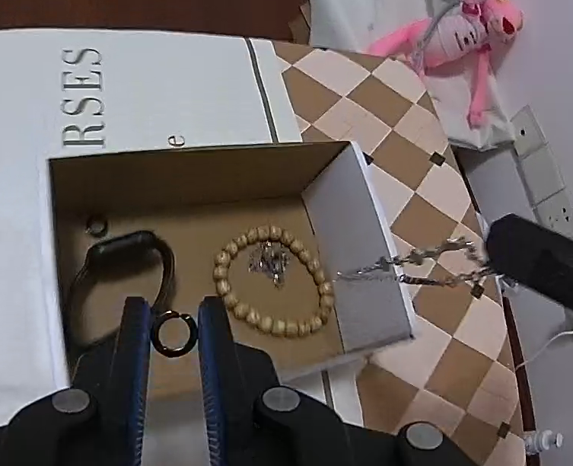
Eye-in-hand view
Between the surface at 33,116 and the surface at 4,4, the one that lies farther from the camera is the surface at 4,4.
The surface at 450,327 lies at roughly 348 millimeters from the camera.
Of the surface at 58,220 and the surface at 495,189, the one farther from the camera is the surface at 495,189.
